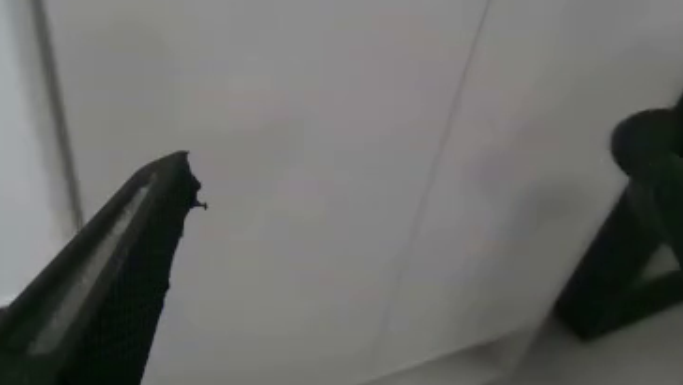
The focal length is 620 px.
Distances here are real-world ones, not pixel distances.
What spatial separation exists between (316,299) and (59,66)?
0.222 m

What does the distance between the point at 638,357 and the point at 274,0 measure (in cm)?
73.7

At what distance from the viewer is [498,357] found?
715mm

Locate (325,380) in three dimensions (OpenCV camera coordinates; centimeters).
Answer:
(-1.2, 14.6, 47.7)

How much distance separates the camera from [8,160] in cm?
48.0

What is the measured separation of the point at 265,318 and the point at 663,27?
315 millimetres

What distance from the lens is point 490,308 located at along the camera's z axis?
21.20 inches

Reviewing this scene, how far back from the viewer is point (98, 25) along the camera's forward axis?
0.215m

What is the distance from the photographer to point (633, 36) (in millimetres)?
372

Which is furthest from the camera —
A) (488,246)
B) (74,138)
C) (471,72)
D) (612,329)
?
(612,329)

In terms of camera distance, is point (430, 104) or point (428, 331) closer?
point (430, 104)

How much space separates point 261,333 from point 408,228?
114mm

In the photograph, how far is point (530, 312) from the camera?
596 millimetres

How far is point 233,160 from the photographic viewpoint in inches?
11.17

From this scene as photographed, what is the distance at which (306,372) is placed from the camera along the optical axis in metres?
0.452

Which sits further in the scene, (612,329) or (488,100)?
(612,329)

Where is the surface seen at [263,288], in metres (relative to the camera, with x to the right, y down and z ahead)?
(-0.045, 0.055, 0.357)

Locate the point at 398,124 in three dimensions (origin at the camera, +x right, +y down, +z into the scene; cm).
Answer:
(3.0, -3.6, 32.0)

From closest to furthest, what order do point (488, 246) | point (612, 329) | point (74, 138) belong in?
point (74, 138) → point (488, 246) → point (612, 329)

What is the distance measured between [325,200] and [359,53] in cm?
8.7

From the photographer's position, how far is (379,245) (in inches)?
15.08

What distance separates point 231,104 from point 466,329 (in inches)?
14.16
